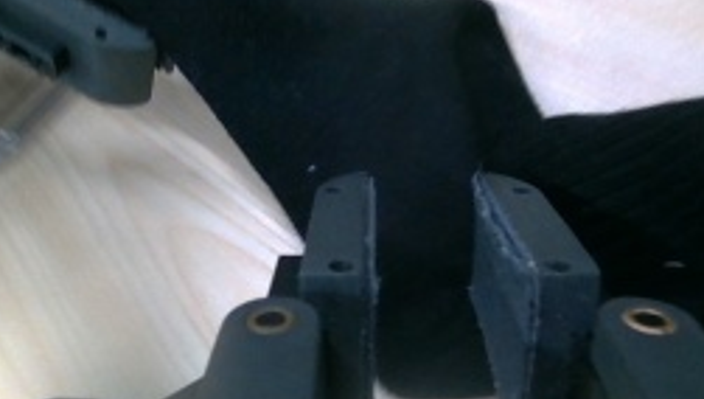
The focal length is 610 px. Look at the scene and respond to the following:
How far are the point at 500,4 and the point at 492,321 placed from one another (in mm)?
99

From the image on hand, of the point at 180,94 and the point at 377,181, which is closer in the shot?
the point at 377,181

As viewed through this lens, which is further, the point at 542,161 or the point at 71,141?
the point at 71,141

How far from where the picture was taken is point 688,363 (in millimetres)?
60

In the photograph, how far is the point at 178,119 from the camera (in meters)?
0.192

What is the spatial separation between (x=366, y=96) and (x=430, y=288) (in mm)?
59

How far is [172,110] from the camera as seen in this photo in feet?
0.641

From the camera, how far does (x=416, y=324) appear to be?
0.106 meters

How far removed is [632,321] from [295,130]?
105 millimetres

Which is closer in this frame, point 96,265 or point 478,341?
point 478,341

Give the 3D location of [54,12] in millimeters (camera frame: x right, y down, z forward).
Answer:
(-67, -42, 138)

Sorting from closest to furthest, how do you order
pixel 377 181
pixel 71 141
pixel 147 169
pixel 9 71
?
1. pixel 377 181
2. pixel 147 169
3. pixel 71 141
4. pixel 9 71

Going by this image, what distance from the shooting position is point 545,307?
0.232 feet

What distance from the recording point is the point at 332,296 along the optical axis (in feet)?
0.236

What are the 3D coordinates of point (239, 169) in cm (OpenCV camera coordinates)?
(-3.1, -0.8, 17.1)

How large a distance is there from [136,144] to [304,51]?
0.224 ft

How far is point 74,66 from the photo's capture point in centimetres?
14.2

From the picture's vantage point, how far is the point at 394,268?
117mm

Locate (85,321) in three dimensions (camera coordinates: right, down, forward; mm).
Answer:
(-73, 34, 171)

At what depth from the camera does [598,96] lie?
0.132 m

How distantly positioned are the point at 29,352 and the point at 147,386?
0.156ft

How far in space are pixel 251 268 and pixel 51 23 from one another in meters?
0.073

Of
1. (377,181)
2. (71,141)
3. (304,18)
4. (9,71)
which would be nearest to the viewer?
(377,181)
